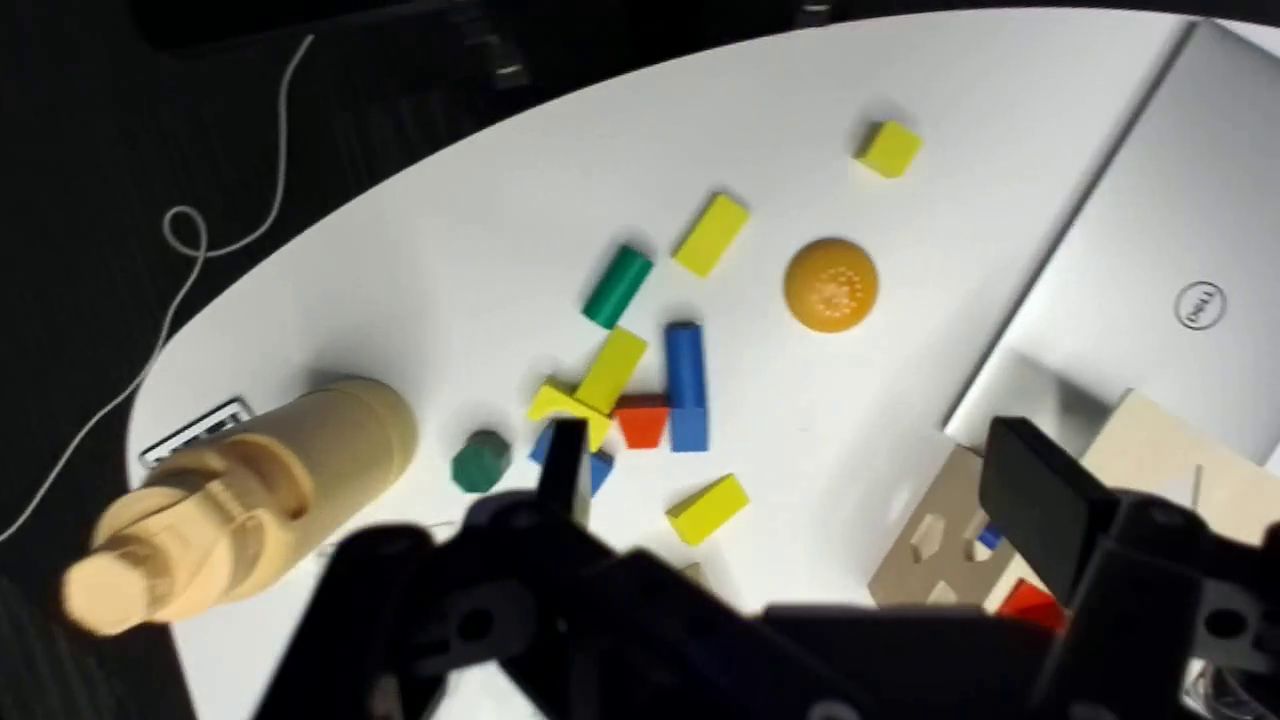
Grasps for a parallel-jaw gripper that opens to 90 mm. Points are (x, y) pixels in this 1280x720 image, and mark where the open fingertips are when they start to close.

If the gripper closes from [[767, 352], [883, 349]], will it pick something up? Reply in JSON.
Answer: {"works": false, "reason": "misses"}

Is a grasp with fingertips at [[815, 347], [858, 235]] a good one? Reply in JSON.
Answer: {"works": true}

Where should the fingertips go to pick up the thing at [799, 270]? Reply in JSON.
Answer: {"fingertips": [[772, 287], [889, 293]]}

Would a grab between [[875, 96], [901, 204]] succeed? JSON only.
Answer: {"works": true}

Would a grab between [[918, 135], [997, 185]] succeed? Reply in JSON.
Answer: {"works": false, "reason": "finger_hits_object"}

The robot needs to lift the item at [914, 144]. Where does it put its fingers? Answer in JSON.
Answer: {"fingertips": [[857, 132], [915, 172]]}

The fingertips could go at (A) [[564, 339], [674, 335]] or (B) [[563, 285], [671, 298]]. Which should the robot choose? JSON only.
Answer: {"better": "B", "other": "slips"}

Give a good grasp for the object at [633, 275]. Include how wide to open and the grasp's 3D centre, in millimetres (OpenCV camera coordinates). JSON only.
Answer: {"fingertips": [[590, 270], [648, 304]], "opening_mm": 51, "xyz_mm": [-19, -58, 559]}

